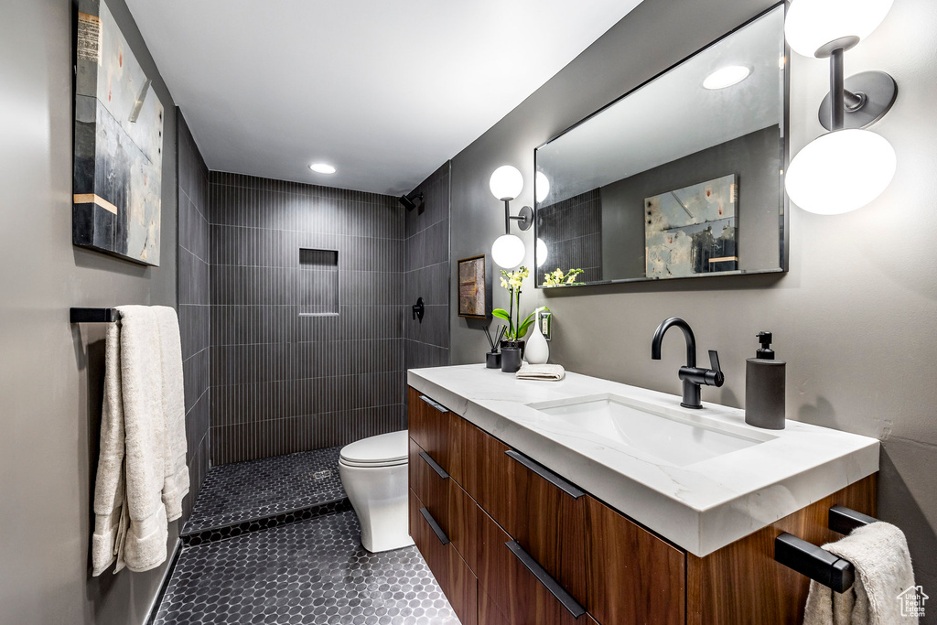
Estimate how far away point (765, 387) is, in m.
0.889
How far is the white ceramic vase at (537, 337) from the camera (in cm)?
167.5
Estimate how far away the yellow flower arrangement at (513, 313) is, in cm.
184.7
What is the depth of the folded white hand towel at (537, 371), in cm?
147.7
